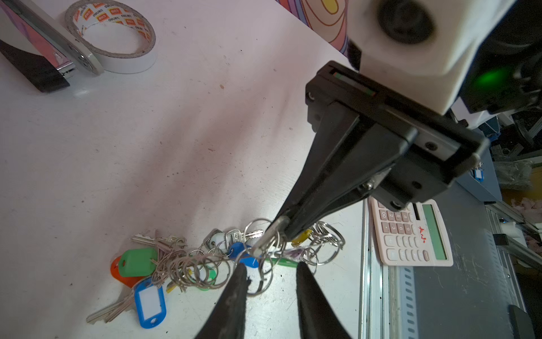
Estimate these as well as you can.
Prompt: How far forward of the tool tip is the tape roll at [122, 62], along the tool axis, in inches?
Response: Roughly 8.2 in.

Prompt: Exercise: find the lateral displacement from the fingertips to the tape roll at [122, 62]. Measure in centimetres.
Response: Left by 18.6 cm.

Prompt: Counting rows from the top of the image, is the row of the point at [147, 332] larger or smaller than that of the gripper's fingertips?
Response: Larger.

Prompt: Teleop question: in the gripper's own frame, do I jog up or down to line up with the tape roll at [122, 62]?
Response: Up.

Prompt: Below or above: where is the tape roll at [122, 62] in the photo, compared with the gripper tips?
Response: Above.

